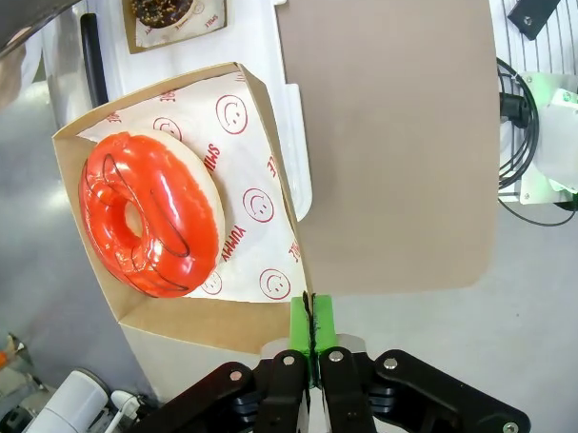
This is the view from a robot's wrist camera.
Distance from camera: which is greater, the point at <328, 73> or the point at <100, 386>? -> The point at <100, 386>.
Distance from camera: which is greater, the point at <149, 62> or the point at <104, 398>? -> The point at <104, 398>.
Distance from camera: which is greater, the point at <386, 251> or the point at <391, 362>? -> The point at <386, 251>.
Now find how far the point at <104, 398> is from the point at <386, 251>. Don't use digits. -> Two hundred ninety-one centimetres.
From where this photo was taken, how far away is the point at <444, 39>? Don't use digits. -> Thirty-five centimetres.
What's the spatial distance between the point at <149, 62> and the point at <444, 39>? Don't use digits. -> Thirty-eight centimetres.
